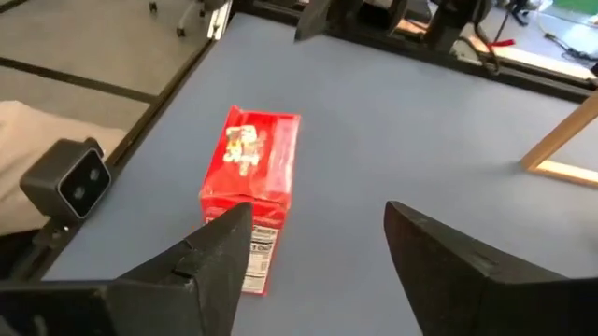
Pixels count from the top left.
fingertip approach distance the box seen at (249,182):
0.039 m.
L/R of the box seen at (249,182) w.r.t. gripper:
Left.
